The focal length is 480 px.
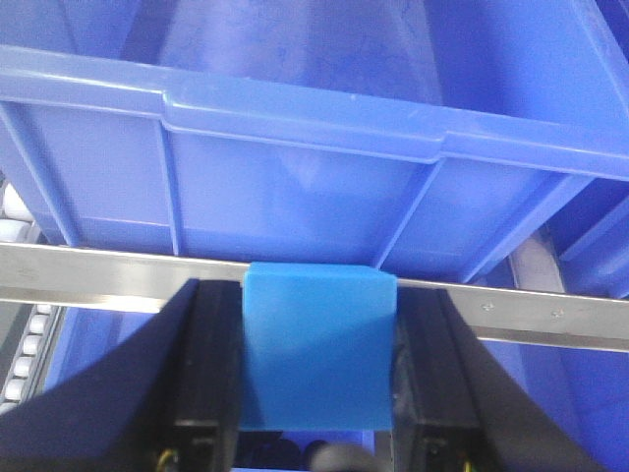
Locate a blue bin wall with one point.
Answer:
(296, 188)

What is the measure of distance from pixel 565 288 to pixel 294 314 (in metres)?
0.347

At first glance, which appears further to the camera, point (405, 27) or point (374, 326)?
point (405, 27)

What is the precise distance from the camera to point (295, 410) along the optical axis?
0.359 feet

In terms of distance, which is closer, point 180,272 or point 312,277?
point 312,277

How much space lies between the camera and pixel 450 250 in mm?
297

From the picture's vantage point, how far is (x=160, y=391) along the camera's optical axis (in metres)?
0.075

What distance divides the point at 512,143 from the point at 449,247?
0.094m

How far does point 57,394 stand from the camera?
0.068m

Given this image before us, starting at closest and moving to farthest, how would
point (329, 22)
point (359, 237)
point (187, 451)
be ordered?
point (187, 451) < point (359, 237) < point (329, 22)

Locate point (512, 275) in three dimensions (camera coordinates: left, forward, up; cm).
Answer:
(-16.3, 37.8, -4.9)

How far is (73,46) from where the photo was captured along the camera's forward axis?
13.96 inches

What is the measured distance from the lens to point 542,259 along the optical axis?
14.54 inches

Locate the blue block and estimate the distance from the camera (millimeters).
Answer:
[316,344], 106 millimeters

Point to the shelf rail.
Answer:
(109, 274)

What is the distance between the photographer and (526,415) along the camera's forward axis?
0.234 feet

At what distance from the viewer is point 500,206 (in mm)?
249

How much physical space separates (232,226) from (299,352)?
0.541 ft

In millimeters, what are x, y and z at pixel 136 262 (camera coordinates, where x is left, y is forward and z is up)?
(114, 330, -33)
